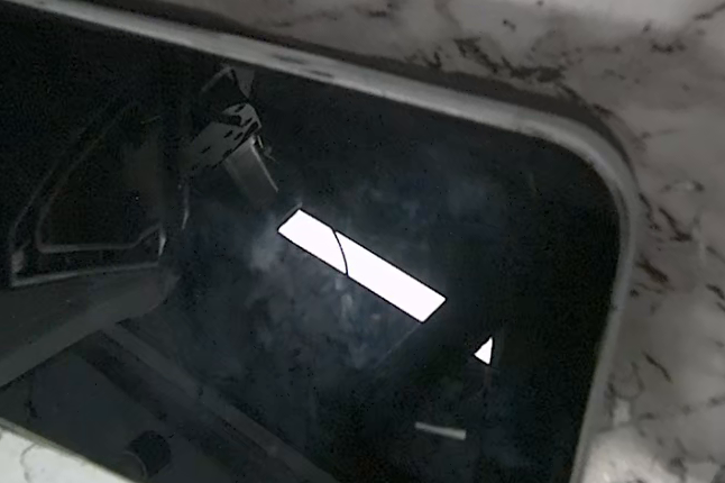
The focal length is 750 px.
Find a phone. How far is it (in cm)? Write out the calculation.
Location: (268, 269)
Edge pixels: (120, 474), (231, 25)
Size in pixels = √((231 − 120)² + (474 − 25)²) = 463 px
Actual size ≈ 7.7 cm
Depth = focal length × actual size ÷ size in pixels = 750 × 7.7 ÷ 463 = 12.5 cm
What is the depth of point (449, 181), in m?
0.102
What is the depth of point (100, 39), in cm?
11.4
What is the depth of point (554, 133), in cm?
9.7
